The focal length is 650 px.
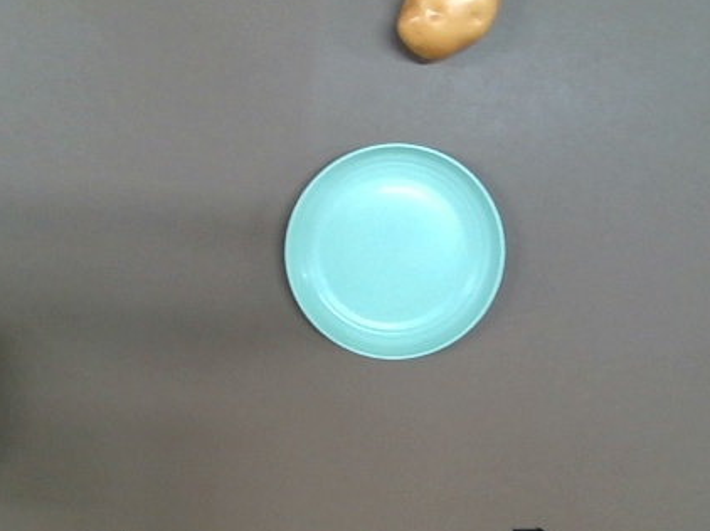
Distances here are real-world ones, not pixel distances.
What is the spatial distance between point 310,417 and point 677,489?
390 millimetres

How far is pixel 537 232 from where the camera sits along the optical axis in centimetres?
60.7

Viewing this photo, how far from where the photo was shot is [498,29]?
1.887 ft

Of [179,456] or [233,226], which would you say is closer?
[233,226]

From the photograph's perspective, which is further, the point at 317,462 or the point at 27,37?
the point at 317,462

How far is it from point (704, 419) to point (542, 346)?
188mm

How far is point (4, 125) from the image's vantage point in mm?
596

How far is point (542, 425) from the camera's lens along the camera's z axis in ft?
2.109

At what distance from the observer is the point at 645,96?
58.3 centimetres

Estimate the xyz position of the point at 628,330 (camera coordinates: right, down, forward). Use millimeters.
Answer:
(267, 63, 623)

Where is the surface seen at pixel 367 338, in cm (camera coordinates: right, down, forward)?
(1.2, 7.0, 61.2)

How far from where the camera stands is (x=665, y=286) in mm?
615

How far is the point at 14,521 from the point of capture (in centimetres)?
67.1

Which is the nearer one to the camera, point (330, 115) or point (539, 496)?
point (330, 115)

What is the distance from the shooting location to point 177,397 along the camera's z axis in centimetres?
64.2

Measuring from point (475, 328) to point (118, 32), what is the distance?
1.379ft

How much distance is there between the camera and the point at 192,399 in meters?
0.643

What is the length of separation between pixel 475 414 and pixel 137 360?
339 mm

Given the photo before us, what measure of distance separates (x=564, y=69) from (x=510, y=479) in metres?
0.403

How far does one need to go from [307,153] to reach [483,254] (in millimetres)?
186

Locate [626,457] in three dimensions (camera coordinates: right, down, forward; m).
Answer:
(0.279, 0.198, 0.648)
